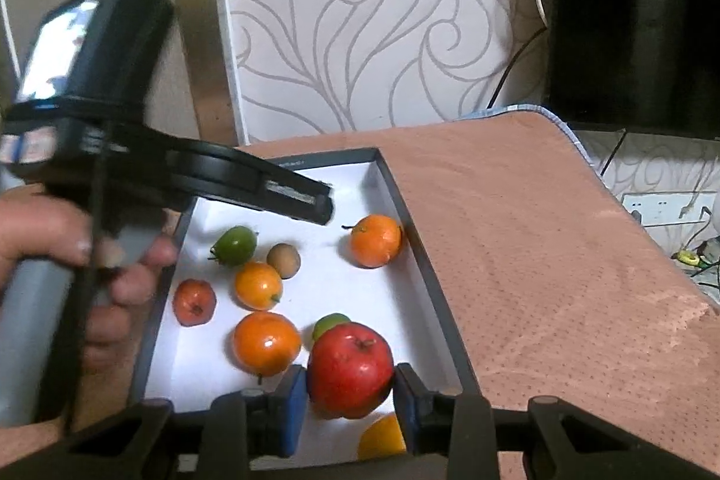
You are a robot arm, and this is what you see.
In the image, to move the box near (432, 285) to the apple, is the direction down or up? down
For grasp planning: is the width of the apple less than 6 centimeters? Answer yes or no. Yes
With the mandarin as the destination, does the apple travel closer to the camera or farther from the camera? farther
What depth direction, closer to the camera or farther from it, takes the apple to the box near (432, 285)? farther
I need to know whether the mandarin is narrow enough for fingers that open to 2.1 centimeters. Is it? Answer yes or no. No
On screen, must the apple move down or up to reach the mandarin? up
